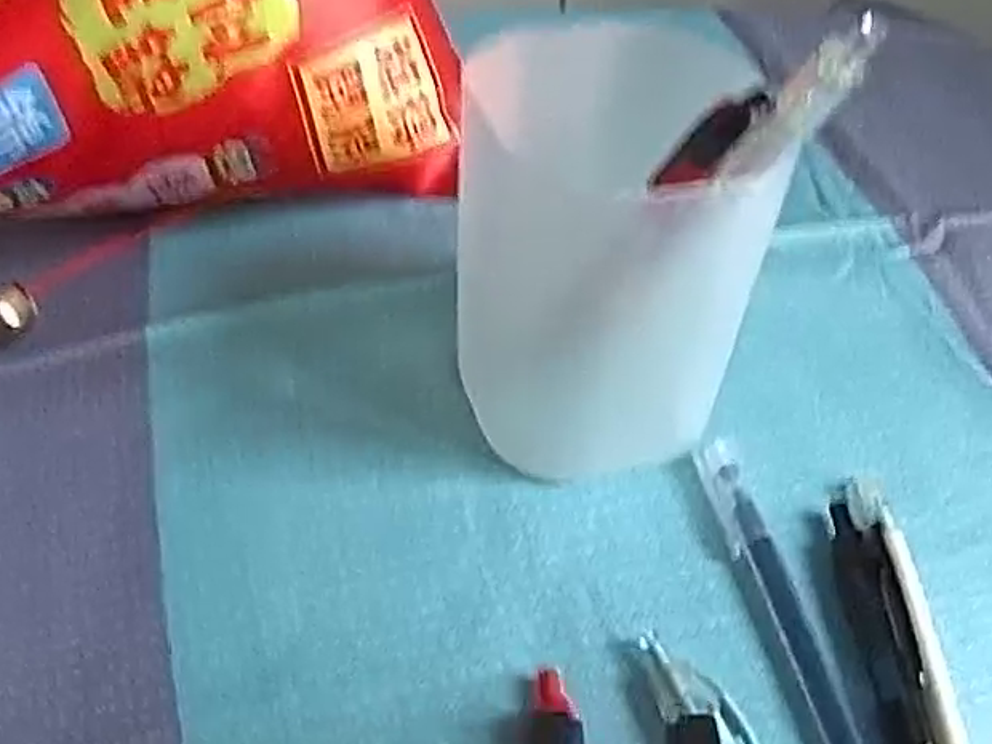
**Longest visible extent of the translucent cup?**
approx. 11.2 cm

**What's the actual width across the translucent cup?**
approx. 6.8 cm

